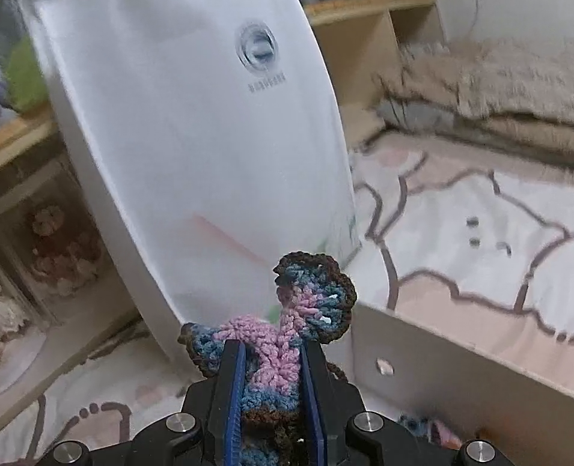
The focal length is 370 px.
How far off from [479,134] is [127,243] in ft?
2.119

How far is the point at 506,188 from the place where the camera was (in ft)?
1.680

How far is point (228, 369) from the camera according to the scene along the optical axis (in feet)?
0.320

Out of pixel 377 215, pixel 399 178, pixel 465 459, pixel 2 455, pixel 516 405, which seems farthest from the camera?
pixel 399 178

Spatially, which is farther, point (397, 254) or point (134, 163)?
point (397, 254)

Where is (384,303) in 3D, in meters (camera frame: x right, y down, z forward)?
(0.111, 0.079, 0.405)

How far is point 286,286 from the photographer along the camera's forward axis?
0.144m

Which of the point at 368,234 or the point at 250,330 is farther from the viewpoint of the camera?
the point at 368,234

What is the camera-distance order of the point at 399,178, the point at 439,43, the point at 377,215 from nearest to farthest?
the point at 377,215 < the point at 399,178 < the point at 439,43

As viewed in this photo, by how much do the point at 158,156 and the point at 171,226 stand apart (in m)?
0.054

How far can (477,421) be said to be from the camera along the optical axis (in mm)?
230

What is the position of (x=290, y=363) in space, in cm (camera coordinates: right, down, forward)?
(0.1, 4.1, 11.1)

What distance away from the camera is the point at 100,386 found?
36.5 cm

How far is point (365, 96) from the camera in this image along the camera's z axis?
2.894 ft

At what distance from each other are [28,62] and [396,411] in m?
0.501

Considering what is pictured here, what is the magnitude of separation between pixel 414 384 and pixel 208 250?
0.198 m

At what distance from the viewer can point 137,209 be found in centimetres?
25.2

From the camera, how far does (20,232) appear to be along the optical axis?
443 mm

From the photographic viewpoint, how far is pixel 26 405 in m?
0.353

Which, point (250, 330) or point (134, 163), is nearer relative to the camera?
point (250, 330)

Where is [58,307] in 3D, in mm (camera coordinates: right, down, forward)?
(-340, 107, 468)

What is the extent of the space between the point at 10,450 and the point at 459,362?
1.604 ft

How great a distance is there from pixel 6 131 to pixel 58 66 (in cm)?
18.1
